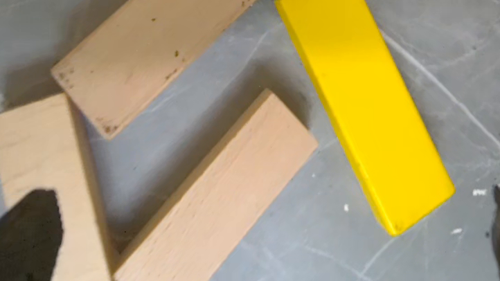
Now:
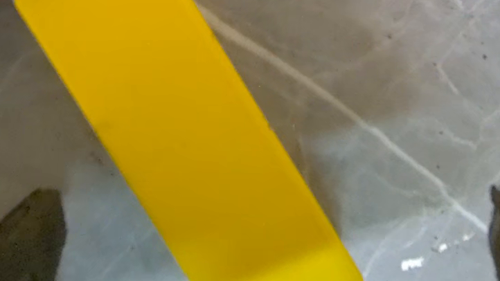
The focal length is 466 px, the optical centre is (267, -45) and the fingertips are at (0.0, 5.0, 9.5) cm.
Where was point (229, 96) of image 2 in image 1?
[387, 70]
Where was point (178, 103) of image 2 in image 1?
[361, 68]
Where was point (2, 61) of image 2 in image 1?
[256, 33]
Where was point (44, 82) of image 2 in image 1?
[276, 48]
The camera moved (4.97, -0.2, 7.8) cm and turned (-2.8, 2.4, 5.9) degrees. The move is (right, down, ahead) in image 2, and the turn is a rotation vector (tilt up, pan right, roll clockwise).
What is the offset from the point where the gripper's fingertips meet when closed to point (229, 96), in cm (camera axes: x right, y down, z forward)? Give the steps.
Match in image 1: (387, 70)
Lens distortion: small
Corrected for the turn = (387, 70) rotated by (2.8, -2.4, -5.9) degrees = (375, 33)
Parallax in x = 375 - 229 = 146 px
Pixels from centre = 375 - 267 = 108 px
Depth = (focal length × move right - pixels from centre × move ahead) / parallax = (466 × 4.97 - 108 × 7.8) / 146 = (2316.02 - 842.4) / 146 = 1473.62 / 146 = 10.1 cm
Right of the camera ≈ -0.8 cm
Down from the camera ≈ 2.9 cm
Offset = (right, down, depth) - fingertips = (-0.8, 2.9, 10.1) - (0.0, 5.0, 9.5) = (-0.8, -2.1, 0.6) cm
Between the fingers? maybe
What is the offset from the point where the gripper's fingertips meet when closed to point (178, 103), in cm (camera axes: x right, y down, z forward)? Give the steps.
Match in image 1: (361, 68)
Lens distortion: small
Corrected for the turn = (361, 68) rotated by (2.8, -2.4, -5.9) degrees = (350, 34)
Parallax in x = 350 - 178 = 172 px
Pixels from centre = 350 - 267 = 83 px
Depth = (focal length × move right - pixels from centre × move ahead) / parallax = (466 × 4.97 - 83 × 7.8) / 172 = (2316.02 - 647.4) / 172 = 1668.62 / 172 = 9.7 cm
Right of the camera ≈ -1.9 cm
Down from the camera ≈ 2.9 cm
Offset = (right, down, depth) - fingertips = (-1.9, 2.9, 9.7) - (0.0, 5.0, 9.5) = (-1.9, -2.1, 0.2) cm
Between the fingers? no
